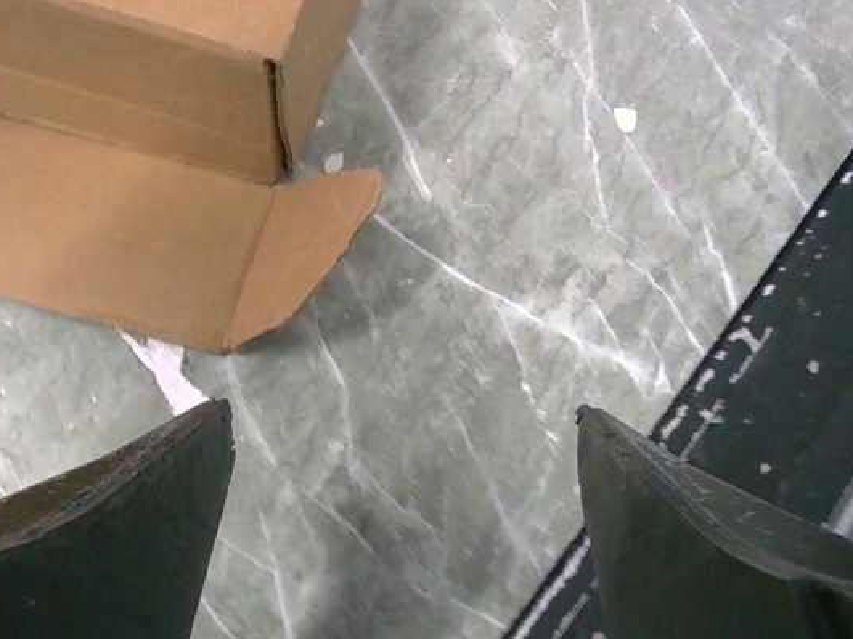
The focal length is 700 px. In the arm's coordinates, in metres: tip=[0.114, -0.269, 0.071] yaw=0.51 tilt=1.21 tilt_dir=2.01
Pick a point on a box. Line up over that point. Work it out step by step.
Box: pixel (39, 106)
Where the gripper would land: (374, 457)
Gap right in the image ≈ -0.104 m
Gap up in the image ≈ 0.096 m
Image right, in the arm's axes = (cos(yaw), sin(yaw)) = (cos(0.51), sin(0.51)) = (0.873, 0.488)
Image up, in the arm's axes = (-sin(yaw), cos(yaw)) = (-0.488, 0.873)
Move = gap right × image right + gap up × image up = -0.104 × (0.873, 0.488) + 0.096 × (-0.488, 0.873) = (-0.138, 0.033) m
Target = tip + move = (0.114, -0.269) + (-0.138, 0.033) = (-0.024, -0.236) m
Length of the move = √((-0.138)² + 0.033²) = 0.142 m
Lined up already (within 0.02 m)? 0.142 ≥ 0.02, so no
